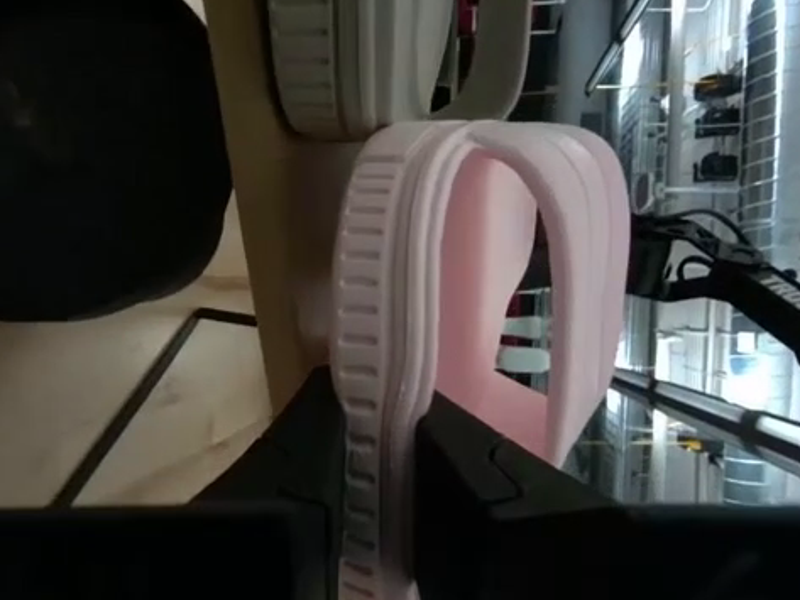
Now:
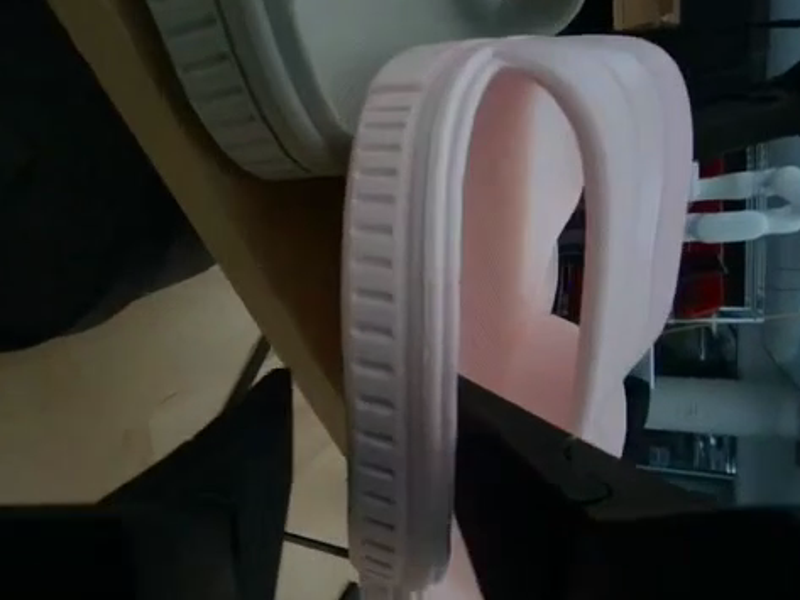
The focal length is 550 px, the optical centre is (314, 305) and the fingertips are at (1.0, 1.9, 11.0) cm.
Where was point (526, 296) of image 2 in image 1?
[485, 351]
